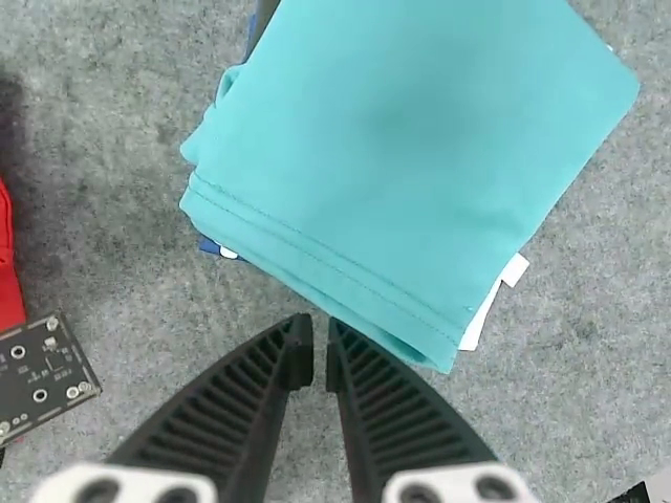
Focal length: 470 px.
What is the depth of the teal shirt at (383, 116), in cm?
19.6
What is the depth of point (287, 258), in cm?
20.8
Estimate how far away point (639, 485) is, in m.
0.305
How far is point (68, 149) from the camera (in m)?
0.256
